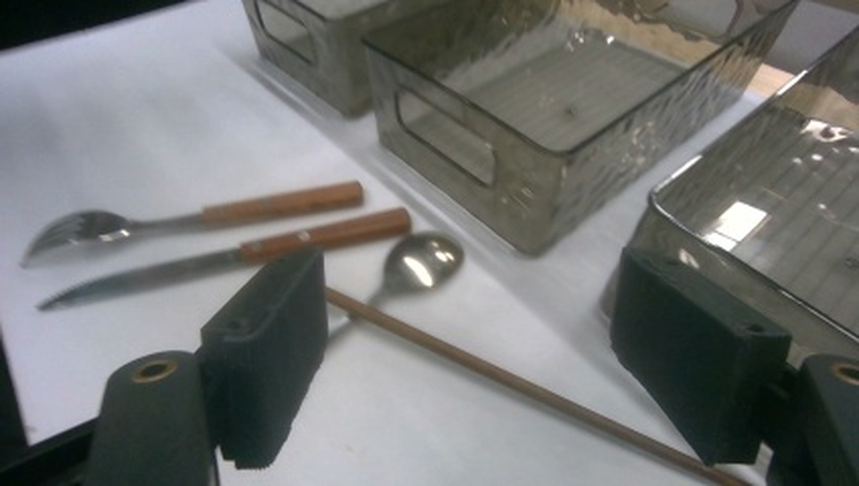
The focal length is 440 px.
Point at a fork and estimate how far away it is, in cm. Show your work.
Pixel: (183, 219)
Edge pixels: (33, 242), (358, 184)
Span in the image = √((358 − 33)² + (242 − 184)²) = 330 px
True span ≈ 19.1 cm
Distance from the camera = focal length × true span / span in the image = 440 × 19.1 / 330 = 25.5 cm
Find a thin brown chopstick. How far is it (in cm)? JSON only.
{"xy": [527, 387], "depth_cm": 20.0}
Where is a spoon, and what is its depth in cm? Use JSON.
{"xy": [422, 262], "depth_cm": 25.0}
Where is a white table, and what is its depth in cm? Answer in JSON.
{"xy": [130, 130], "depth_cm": 33.6}
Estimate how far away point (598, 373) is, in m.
0.21
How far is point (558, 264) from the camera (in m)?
0.25
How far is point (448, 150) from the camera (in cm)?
30.8
